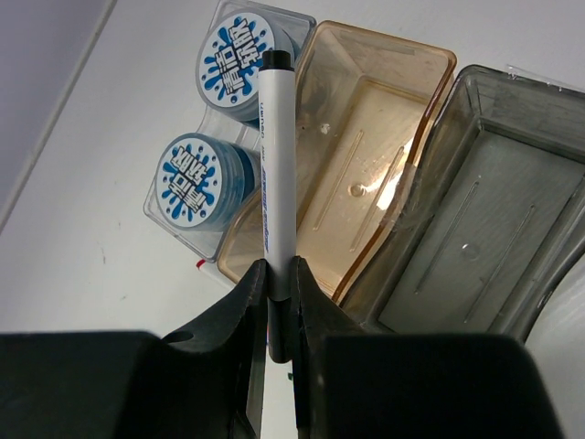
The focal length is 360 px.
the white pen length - 0.11m
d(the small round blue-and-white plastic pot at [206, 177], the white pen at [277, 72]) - 0.12m
